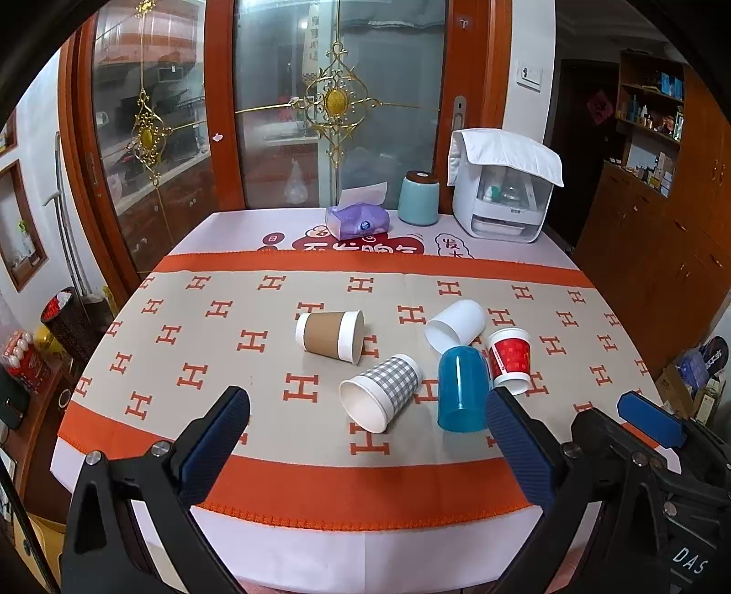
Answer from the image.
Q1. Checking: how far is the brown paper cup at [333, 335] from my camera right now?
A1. Somewhere near 36.5 cm.

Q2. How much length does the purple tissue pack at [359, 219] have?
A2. About 15.8 cm.

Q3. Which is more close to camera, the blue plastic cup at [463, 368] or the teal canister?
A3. The blue plastic cup is the nearer one.

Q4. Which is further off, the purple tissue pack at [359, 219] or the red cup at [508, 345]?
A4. The purple tissue pack is farther.

